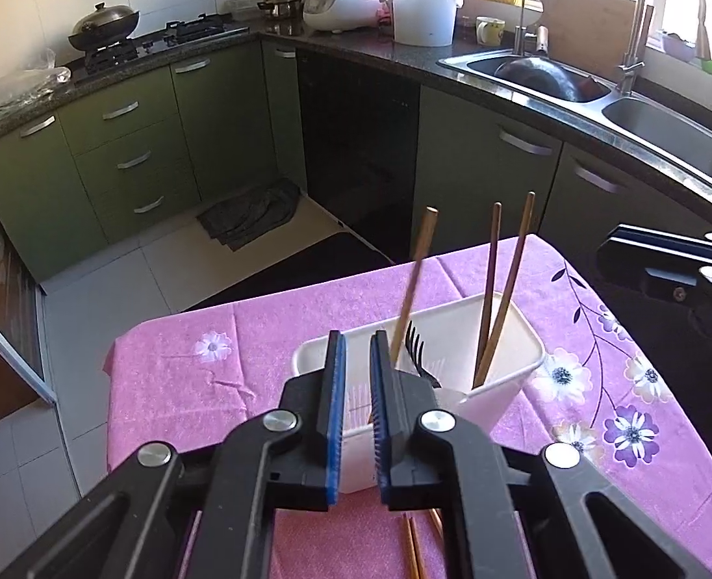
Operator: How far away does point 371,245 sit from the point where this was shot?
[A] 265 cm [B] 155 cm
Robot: B
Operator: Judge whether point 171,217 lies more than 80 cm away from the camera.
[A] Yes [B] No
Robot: A
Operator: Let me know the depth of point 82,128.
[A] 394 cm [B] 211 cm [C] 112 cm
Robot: C
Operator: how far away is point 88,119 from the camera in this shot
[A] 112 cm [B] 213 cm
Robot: A
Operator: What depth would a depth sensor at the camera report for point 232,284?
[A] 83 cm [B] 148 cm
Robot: B
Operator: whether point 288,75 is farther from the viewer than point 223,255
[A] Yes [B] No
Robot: B
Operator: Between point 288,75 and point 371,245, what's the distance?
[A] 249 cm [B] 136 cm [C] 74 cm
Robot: C
